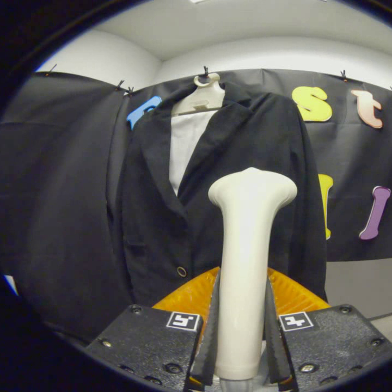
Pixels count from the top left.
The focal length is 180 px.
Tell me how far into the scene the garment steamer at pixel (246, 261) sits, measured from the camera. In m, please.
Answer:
0.107m
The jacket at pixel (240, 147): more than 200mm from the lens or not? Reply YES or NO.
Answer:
YES
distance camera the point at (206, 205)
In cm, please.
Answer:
28.0cm
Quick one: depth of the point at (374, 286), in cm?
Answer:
16.5cm
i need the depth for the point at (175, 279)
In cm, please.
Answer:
28.1cm
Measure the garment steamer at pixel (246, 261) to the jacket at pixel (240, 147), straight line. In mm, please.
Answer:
225mm
